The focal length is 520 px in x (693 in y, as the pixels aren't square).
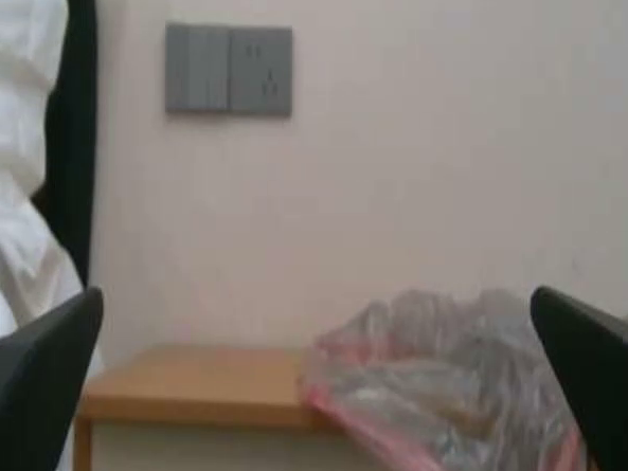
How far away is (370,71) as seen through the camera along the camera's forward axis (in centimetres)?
73.8

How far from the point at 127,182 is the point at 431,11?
1.499 ft

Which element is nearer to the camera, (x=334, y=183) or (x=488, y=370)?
(x=488, y=370)

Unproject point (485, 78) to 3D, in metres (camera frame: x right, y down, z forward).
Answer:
(0.231, -0.158, 0.741)

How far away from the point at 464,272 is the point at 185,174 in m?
0.397

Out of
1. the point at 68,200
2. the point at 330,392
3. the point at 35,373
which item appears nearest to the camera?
the point at 35,373

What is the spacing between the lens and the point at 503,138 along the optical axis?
737mm

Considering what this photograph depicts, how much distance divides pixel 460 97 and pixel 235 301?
1.220 feet

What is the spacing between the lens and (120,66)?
724mm

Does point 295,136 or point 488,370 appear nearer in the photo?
point 488,370

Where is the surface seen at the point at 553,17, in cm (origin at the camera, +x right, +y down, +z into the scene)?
(32.1, -22.0, 74.8)

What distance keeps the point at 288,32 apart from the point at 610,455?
2.246ft

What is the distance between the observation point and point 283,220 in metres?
0.723

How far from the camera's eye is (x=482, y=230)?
0.729 meters

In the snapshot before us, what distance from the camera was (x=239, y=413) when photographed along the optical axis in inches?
13.53

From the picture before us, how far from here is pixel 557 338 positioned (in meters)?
0.118

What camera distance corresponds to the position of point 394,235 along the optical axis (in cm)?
72.7

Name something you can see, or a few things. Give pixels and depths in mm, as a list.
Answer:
- bag (458, 406): 322 mm
